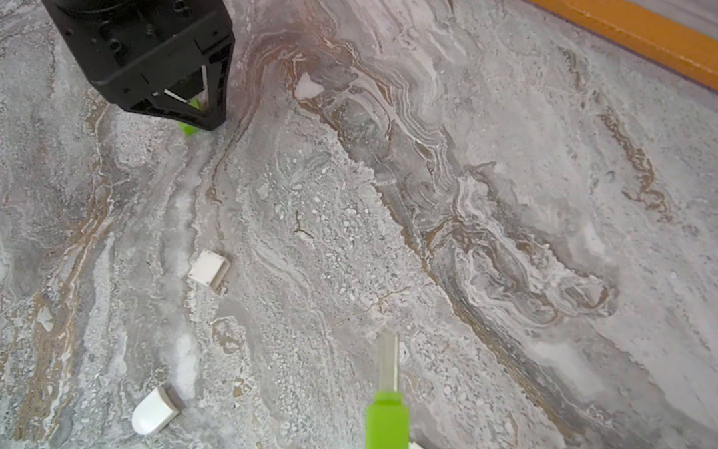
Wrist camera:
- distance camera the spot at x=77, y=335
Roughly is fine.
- 0.26 meters.
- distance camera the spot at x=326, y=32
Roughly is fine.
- 0.33 meters.
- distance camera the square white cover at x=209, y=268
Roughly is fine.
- 0.25 meters.
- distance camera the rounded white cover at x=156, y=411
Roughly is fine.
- 0.22 meters.
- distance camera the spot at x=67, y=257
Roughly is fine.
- 0.28 meters.
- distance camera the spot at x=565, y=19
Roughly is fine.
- 0.30 meters.
